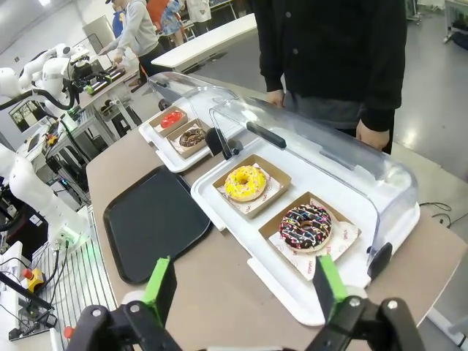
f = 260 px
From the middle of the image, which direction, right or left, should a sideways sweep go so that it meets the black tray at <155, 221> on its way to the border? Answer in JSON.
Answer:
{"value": "left"}
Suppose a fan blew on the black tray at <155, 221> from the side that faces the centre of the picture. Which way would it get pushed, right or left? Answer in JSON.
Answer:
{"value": "left"}
